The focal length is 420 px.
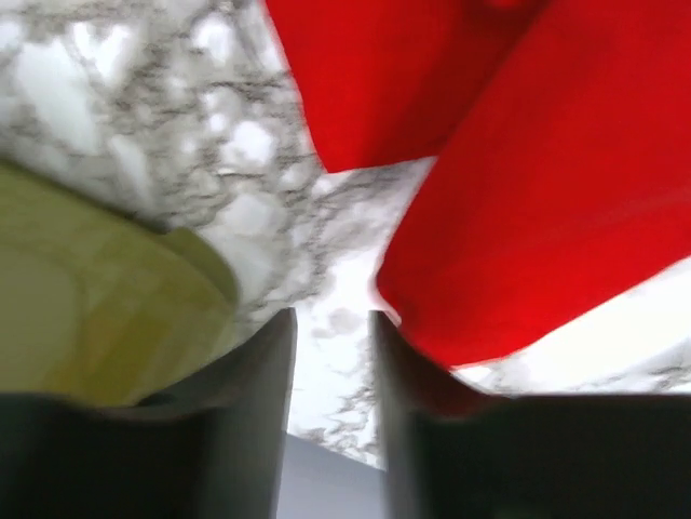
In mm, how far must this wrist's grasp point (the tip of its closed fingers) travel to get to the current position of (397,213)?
77

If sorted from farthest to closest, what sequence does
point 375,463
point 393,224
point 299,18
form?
point 375,463 → point 393,224 → point 299,18

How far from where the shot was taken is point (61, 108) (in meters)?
0.205

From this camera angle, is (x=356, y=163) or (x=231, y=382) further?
(x=356, y=163)

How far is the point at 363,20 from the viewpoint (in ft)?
0.486

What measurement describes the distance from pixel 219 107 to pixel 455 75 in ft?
0.333

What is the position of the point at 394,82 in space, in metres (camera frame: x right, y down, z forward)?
(0.018, -0.069, 0.161)

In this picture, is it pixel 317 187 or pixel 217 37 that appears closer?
pixel 217 37

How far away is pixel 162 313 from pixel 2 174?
110 millimetres

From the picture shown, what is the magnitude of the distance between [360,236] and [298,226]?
3.3 centimetres

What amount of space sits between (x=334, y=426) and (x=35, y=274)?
27.4 centimetres

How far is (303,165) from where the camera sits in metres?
0.198

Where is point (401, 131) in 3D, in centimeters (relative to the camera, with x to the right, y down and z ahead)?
(2.2, -5.4, 17.3)

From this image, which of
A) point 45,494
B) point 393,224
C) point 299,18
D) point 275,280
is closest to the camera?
point 45,494

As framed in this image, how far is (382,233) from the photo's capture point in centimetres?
21.5

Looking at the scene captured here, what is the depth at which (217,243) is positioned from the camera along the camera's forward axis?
0.248 meters

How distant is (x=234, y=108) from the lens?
0.185 m

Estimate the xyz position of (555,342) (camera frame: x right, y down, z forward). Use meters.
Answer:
(0.120, 0.045, 0.243)

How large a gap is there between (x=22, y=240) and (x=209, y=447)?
0.189 meters

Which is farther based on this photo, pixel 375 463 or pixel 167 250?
pixel 375 463

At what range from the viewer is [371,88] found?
0.538ft

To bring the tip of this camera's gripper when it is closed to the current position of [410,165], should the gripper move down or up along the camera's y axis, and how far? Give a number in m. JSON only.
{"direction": "up", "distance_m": 0.062}

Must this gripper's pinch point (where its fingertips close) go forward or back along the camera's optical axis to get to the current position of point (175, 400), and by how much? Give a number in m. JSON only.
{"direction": "back", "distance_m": 0.078}

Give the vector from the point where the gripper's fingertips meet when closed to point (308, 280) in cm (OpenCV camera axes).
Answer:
(-1.8, -0.9, 10.3)

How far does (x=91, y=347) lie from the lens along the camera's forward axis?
0.172 meters

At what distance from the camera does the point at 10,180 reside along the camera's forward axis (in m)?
0.211

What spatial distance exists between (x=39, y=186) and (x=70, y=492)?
0.236 meters
